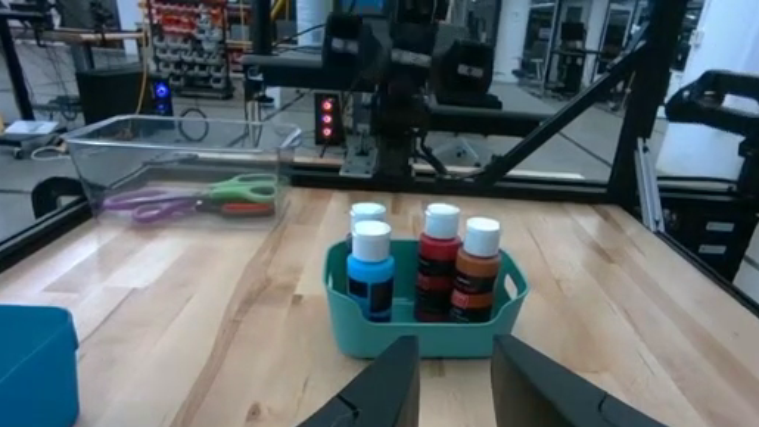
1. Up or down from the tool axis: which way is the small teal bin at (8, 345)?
down
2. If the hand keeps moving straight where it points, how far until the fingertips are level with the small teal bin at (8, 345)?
6.0 inches
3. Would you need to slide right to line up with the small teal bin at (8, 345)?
no
